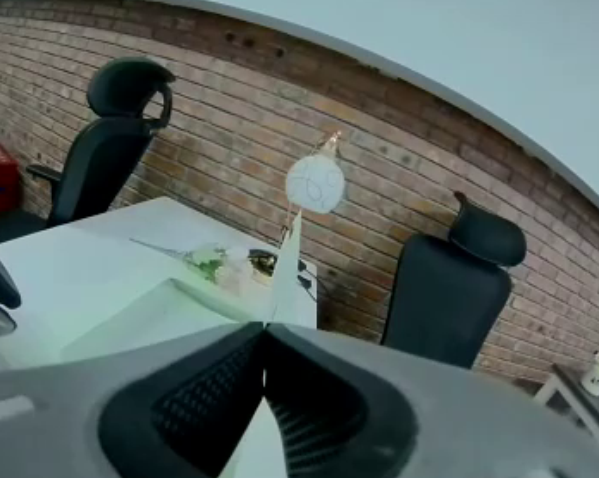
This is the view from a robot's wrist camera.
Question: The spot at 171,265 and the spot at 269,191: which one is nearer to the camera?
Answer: The spot at 171,265.

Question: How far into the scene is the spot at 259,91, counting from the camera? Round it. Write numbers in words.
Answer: Seventy-seven centimetres.

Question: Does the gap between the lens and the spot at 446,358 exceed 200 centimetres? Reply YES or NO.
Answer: NO.

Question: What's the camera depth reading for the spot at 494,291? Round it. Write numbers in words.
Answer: Seventy-seven centimetres.

